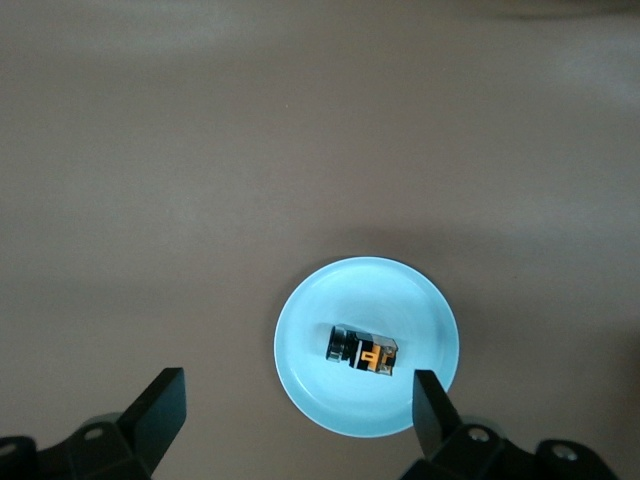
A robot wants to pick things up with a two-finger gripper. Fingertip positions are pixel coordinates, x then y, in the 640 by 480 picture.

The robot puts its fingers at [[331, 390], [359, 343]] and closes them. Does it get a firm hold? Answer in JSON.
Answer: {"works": false, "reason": "finger_hits_object"}

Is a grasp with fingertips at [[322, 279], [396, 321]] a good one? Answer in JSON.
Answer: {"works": false, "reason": "misses"}

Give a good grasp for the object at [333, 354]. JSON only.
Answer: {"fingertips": [[345, 368], [368, 318]]}

